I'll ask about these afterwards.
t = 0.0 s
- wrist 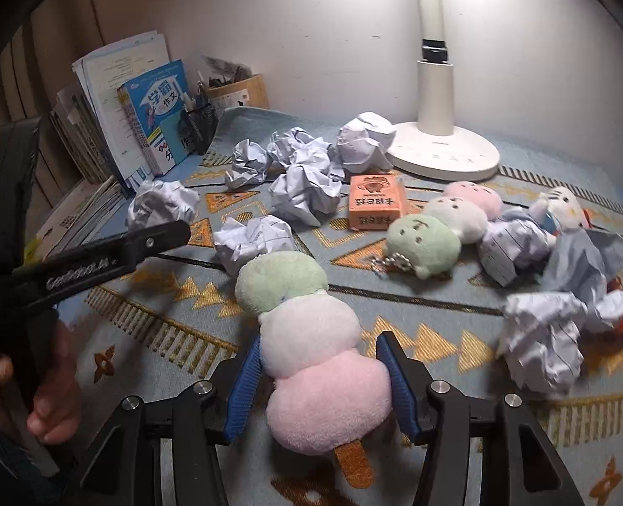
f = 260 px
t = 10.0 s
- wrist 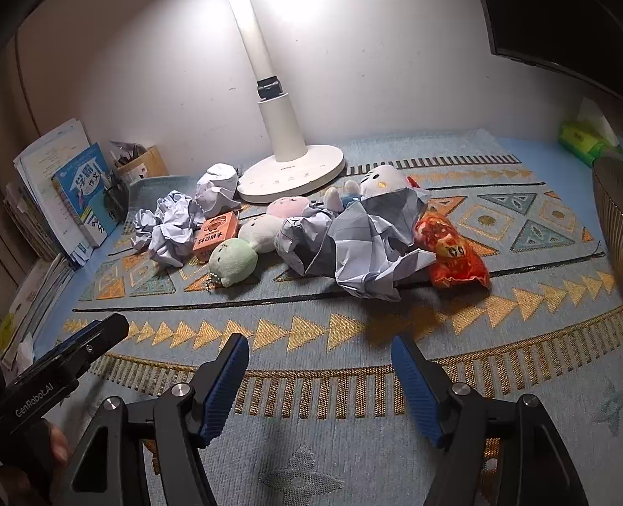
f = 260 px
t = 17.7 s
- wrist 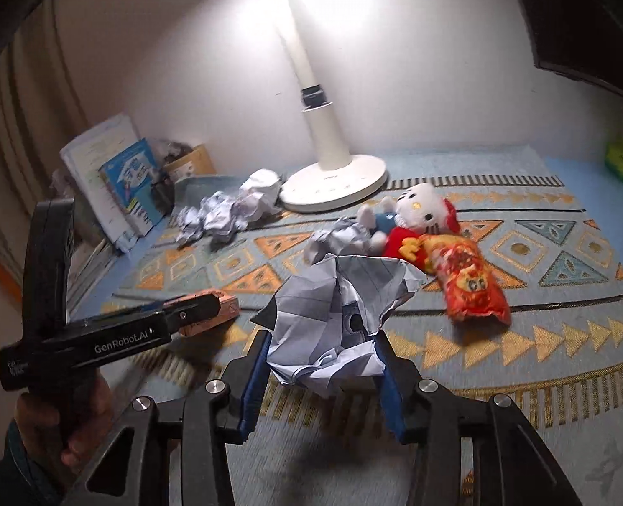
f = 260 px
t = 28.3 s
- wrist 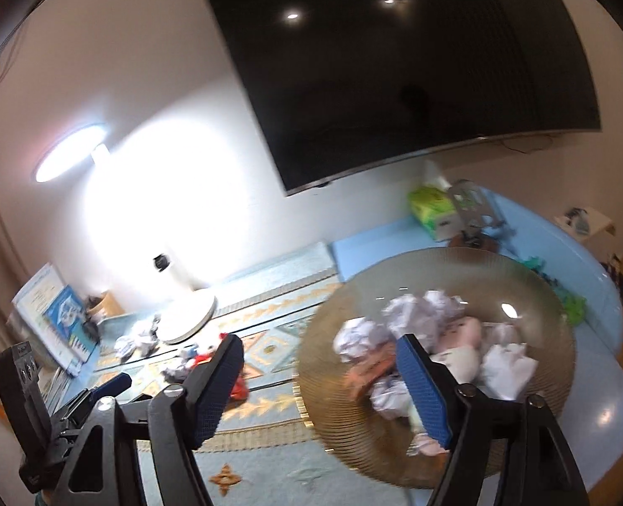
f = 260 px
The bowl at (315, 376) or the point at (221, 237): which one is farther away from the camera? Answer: the point at (221, 237)
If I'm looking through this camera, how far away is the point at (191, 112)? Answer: roughly 40.3 cm
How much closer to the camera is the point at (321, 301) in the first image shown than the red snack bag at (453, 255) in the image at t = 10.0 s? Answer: 2.5 cm
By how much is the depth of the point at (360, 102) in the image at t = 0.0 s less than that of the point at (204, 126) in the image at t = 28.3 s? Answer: 6.9 cm
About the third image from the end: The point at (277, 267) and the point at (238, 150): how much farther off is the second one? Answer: roughly 21.4 cm
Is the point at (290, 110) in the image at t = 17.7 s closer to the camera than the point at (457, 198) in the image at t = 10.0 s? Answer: no
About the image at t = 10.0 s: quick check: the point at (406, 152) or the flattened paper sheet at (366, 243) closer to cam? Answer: the flattened paper sheet at (366, 243)
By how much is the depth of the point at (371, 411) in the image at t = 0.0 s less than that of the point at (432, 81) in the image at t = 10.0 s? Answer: 22.8 cm
